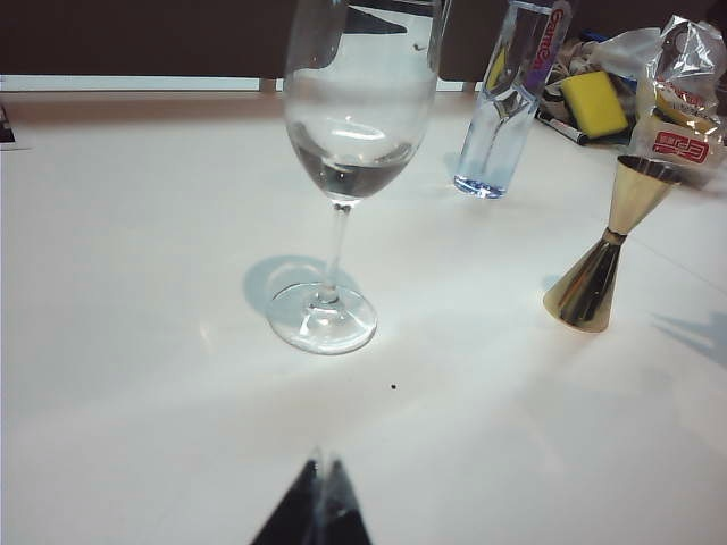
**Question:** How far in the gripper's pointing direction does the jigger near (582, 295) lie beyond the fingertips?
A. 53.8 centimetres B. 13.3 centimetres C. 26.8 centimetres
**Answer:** C

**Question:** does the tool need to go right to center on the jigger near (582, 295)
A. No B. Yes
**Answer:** B

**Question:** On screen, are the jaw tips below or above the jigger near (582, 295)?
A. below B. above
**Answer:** A

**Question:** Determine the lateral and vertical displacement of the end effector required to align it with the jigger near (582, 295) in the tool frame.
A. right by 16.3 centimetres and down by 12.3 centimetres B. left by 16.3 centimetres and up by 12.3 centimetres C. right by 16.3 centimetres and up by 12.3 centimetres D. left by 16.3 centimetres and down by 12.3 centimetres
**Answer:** A

